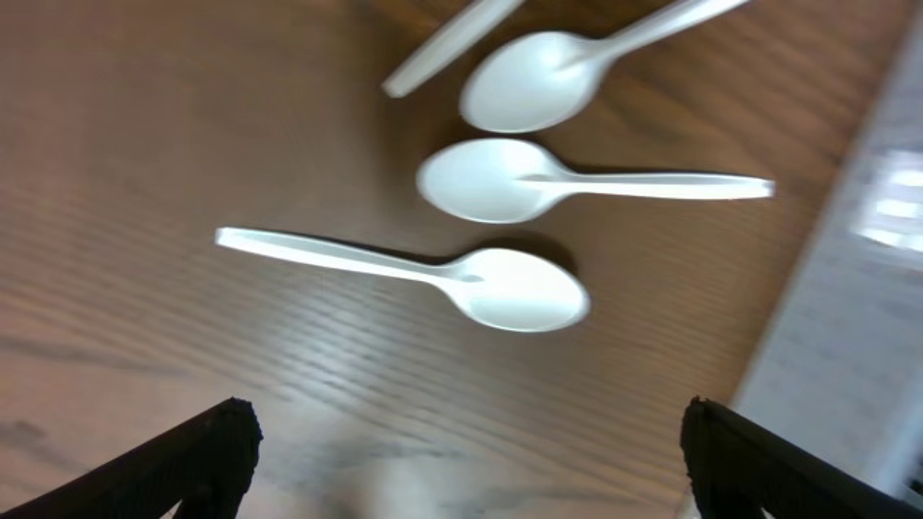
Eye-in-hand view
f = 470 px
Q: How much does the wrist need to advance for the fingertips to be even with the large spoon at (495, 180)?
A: 13.1 centimeters
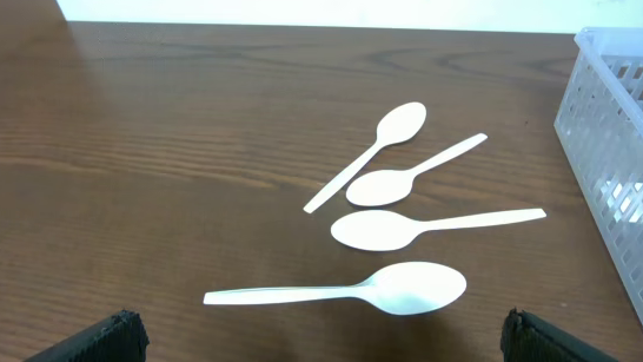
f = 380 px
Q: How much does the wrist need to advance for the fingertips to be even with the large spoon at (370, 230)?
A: 16.8 centimeters
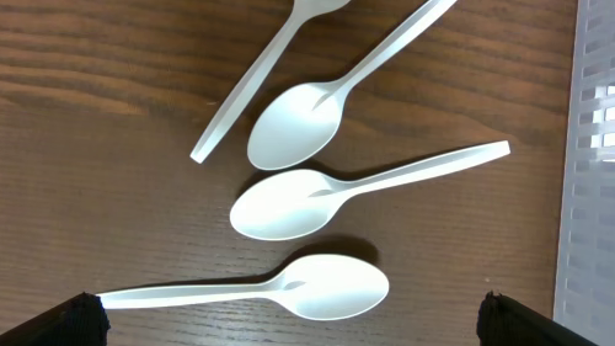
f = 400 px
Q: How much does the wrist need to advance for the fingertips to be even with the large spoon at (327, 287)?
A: 10.2 centimeters
